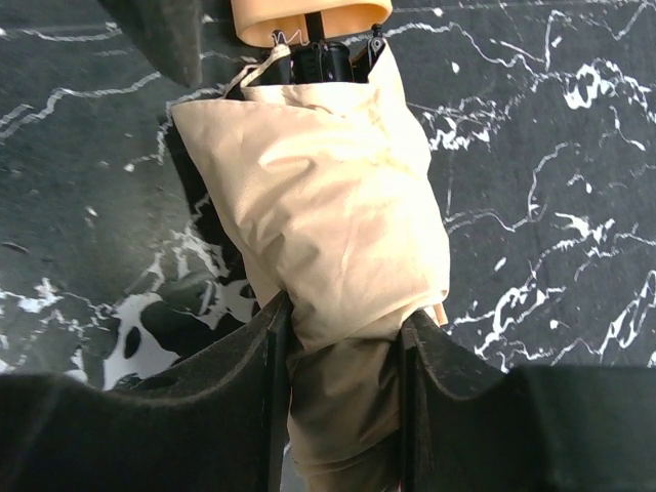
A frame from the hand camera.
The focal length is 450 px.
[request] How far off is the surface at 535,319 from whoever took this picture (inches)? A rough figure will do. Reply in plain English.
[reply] The range from the camera to the surface at 535,319 is 10 in.
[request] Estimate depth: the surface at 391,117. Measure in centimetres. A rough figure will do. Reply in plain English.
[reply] The range from the camera to the surface at 391,117 is 14 cm.
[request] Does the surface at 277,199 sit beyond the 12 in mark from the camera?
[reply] No
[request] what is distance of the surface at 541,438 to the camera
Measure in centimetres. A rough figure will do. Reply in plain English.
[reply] The surface at 541,438 sits 3 cm from the camera.
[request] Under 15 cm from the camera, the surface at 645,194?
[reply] No
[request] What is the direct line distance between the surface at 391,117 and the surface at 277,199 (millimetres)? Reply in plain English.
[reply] The surface at 391,117 and the surface at 277,199 sit about 44 mm from each other.
